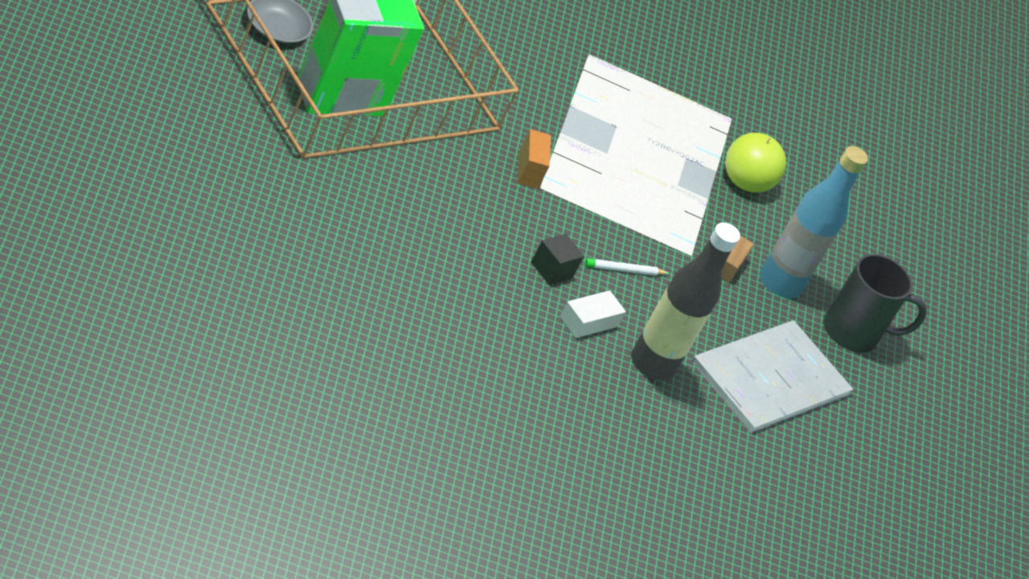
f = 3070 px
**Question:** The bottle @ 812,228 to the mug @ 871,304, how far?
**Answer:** Looks like 12 cm.

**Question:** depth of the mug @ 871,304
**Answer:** About 382 cm from the camera.

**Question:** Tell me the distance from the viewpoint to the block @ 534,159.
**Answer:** Its depth is about 385 cm.

